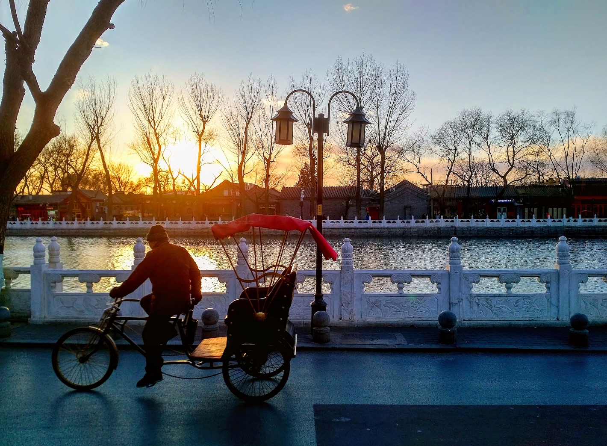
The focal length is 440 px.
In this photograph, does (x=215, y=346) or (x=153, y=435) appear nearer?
(x=153, y=435)

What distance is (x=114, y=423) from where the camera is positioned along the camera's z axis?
3.80 metres

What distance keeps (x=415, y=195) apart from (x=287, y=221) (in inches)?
1836

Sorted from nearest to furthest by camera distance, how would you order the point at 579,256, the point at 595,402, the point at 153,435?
the point at 153,435 → the point at 595,402 → the point at 579,256

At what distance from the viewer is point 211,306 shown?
24.7ft

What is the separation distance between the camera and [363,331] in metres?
7.02

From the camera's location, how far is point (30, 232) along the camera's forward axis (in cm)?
4300

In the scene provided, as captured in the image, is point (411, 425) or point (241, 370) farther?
point (241, 370)

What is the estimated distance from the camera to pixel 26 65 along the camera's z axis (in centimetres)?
668

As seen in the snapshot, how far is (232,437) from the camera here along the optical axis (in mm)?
3564

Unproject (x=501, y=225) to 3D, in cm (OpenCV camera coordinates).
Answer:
(1684, 18, 3753)

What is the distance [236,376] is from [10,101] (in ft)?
20.3

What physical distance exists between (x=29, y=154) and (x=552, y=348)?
840cm

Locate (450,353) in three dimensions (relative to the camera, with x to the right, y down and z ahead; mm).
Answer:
(1991, 1768, 5977)

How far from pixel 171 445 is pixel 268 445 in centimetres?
76

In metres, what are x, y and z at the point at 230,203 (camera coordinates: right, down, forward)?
(-9.04, -2.39, 54.69)

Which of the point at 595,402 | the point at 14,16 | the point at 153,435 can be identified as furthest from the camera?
the point at 14,16

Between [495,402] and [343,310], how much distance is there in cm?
328

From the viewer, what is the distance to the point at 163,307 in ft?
14.1

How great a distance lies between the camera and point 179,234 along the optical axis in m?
39.0

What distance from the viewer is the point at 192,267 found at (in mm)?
4574

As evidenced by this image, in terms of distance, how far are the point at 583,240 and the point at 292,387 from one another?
36.1 meters

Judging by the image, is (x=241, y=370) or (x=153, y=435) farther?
(x=241, y=370)
